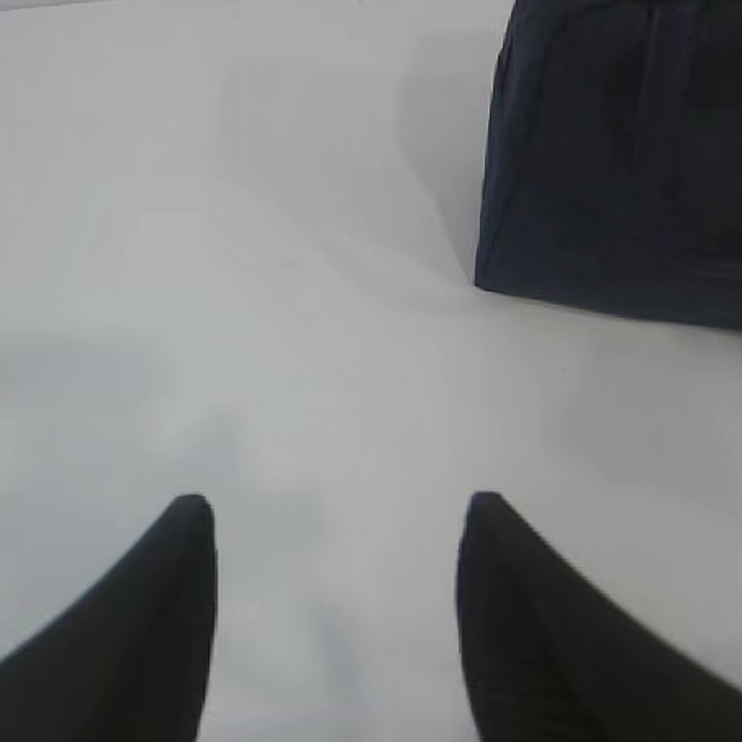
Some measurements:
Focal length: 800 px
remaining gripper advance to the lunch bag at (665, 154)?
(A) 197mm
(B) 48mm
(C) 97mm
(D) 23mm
(A)
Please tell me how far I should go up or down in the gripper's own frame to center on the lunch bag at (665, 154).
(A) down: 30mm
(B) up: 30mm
(B)
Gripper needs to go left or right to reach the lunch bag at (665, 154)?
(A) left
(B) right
(B)
